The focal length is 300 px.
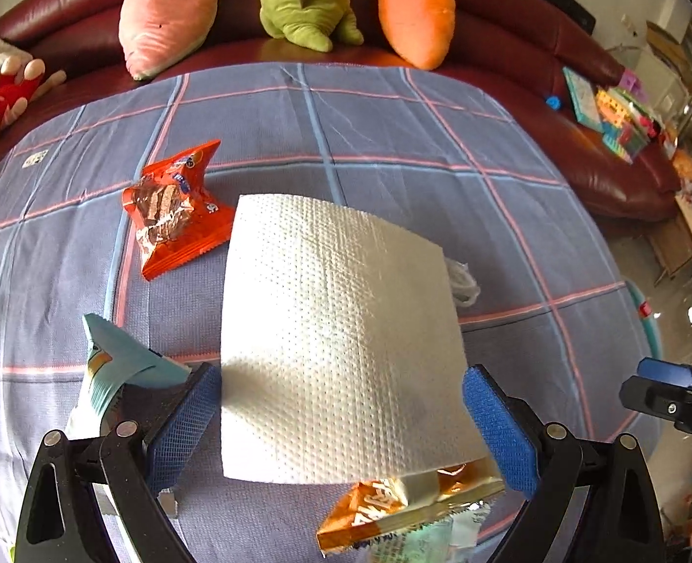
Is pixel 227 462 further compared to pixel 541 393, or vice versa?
pixel 541 393

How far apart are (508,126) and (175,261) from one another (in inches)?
19.32

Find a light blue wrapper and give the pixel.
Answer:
(114, 363)

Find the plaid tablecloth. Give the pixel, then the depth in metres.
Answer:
[397,129], 0.304 metres

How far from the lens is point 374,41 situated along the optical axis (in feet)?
2.102

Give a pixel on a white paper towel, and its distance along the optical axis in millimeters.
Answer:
[339, 338], 113 millimeters

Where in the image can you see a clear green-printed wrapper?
(408, 558)

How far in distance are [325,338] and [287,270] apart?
0.034m

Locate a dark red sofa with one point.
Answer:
(569, 59)

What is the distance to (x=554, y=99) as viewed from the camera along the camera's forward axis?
0.884 meters

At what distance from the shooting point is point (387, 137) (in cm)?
29.0

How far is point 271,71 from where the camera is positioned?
0.335 metres

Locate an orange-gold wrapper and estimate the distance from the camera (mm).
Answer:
(397, 505), 85 mm

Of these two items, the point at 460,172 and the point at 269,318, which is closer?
the point at 269,318

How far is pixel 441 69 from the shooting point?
2.166 feet

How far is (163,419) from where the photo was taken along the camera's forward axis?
0.219 feet

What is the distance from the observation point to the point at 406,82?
1.254ft

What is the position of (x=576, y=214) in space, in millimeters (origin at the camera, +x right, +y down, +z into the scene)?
(311, -91, 309)

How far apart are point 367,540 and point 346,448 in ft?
0.150

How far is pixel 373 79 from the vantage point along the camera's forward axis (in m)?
0.367

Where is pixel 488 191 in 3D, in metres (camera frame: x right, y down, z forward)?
(0.150, -0.095, 0.280)

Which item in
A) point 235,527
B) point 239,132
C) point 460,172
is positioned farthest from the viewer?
point 460,172

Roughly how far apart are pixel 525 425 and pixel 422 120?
0.355 metres
